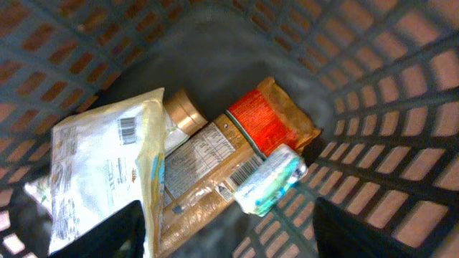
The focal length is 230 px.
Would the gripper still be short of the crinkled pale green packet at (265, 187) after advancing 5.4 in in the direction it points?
nope
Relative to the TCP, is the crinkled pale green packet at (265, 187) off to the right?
yep
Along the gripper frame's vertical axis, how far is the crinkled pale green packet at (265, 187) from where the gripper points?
3.0 in down
